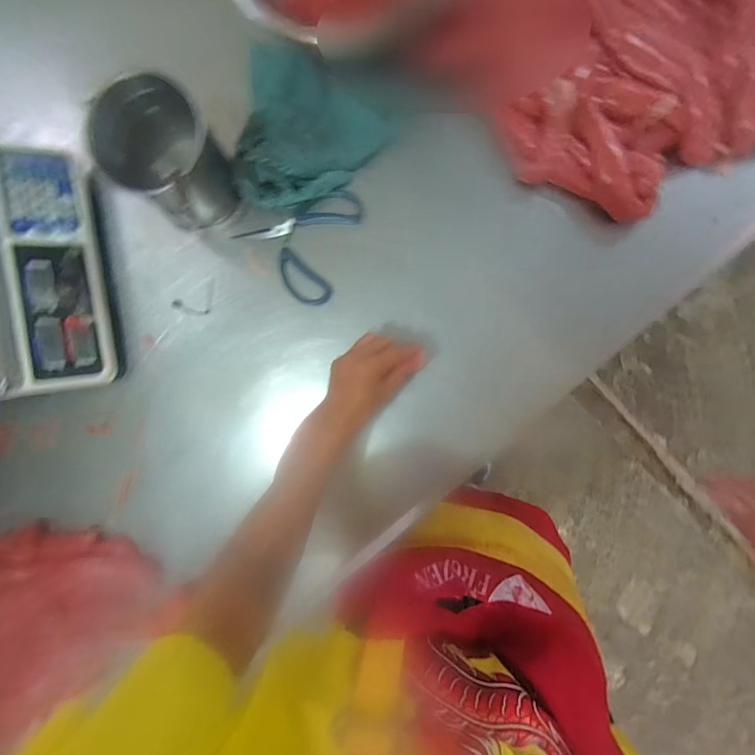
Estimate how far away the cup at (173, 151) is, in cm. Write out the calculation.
Edges: (117, 79), (207, 229)
Real size ≈ 22.1 cm
Size in pixels = √((207 − 117)² + (229 − 79)²) = 175 px
Focal length ≈ 390 px
Depth = focal length × real size ÷ size in pixels = 390 × 22.1 ÷ 175 = 49.3 cm
